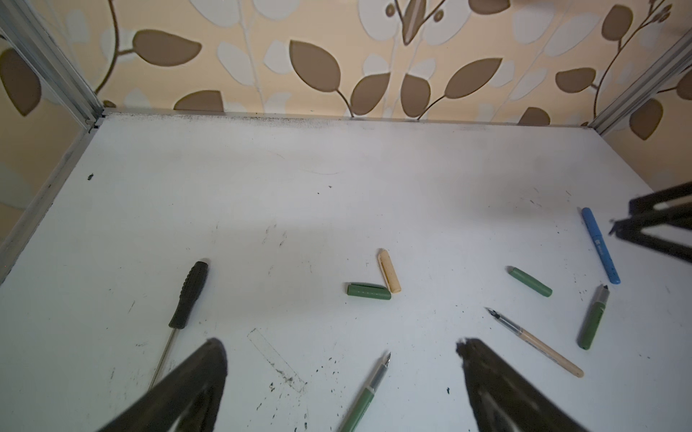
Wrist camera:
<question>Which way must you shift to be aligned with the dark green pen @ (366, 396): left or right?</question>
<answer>Looks like right.</answer>
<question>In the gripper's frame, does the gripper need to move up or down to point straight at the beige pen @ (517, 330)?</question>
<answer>In the end effector's frame, pointing straight at the beige pen @ (517, 330) requires the gripper to move down.</answer>
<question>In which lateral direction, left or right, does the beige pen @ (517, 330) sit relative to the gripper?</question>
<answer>For the beige pen @ (517, 330), it's right.</answer>
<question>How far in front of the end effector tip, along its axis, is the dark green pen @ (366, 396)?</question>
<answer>It's 88 millimetres.</answer>
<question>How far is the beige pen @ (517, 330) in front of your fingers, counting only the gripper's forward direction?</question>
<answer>Approximately 157 millimetres.</answer>
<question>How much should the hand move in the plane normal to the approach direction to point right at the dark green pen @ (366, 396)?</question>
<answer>It's 24 millimetres right and 192 millimetres down in the gripper's frame.</answer>
